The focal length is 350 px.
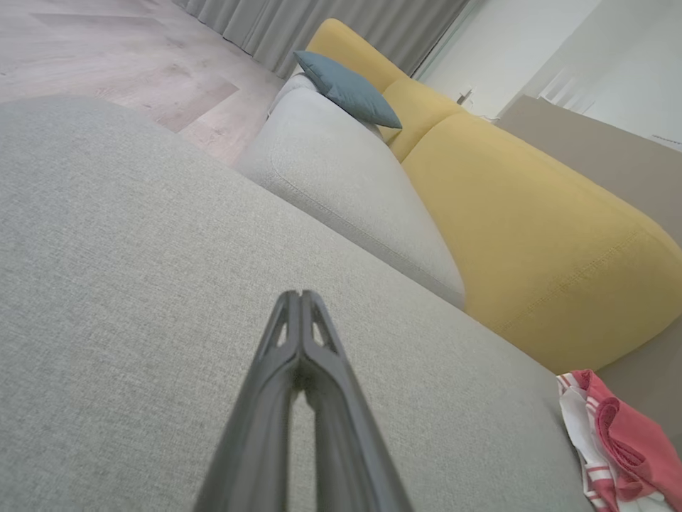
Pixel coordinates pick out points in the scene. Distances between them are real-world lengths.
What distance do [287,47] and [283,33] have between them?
11.4 centimetres

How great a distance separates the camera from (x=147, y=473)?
0.147 m

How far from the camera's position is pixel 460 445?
0.298 metres

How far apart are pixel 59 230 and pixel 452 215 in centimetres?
105.7

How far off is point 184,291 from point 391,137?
1.861 metres

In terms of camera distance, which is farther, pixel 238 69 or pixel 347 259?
pixel 238 69

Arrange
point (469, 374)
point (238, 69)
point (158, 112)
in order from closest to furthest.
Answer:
point (469, 374) → point (158, 112) → point (238, 69)

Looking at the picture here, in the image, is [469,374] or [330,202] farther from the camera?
[330,202]

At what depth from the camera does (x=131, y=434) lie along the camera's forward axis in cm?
15.3

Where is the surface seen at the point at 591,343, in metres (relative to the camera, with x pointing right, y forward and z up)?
(0.523, 0.773, -0.184)

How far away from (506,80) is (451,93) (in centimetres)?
57.0

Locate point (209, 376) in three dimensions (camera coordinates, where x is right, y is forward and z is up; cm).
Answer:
(-7.9, 19.8, -7.3)

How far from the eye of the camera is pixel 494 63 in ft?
7.160

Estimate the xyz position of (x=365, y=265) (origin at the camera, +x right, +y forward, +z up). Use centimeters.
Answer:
(3.0, 45.5, -1.3)

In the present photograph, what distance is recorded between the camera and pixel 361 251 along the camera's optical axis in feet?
1.692

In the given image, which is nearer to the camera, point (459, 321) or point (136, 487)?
point (136, 487)

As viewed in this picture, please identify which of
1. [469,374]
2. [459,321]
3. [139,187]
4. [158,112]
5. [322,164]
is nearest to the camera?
[139,187]

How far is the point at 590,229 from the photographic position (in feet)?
2.408

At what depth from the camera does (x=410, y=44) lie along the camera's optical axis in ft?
11.122

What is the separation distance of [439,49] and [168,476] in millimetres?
3753

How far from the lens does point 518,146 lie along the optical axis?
3.724 ft

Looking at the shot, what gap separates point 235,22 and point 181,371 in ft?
12.447

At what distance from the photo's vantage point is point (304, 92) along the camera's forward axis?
140.1cm
